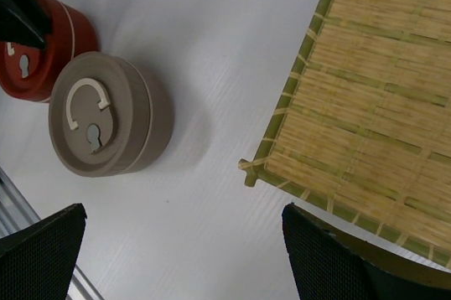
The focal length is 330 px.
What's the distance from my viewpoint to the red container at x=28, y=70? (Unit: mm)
347mm
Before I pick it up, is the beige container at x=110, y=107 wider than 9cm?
yes
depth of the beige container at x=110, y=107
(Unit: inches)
11.4in
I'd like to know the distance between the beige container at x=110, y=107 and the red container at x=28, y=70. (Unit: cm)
12.7cm
